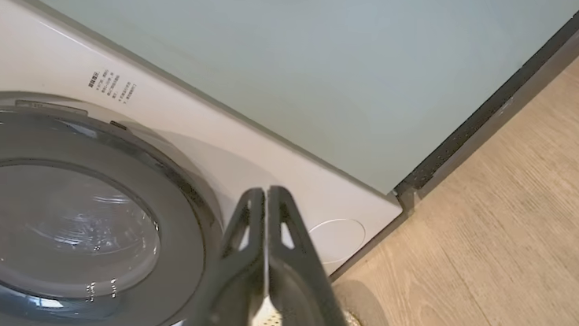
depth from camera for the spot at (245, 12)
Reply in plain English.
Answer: Estimated at 16.0 inches.
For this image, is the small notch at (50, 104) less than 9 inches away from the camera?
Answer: No.
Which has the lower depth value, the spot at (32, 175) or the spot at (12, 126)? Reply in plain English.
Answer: Closer: the spot at (12, 126)
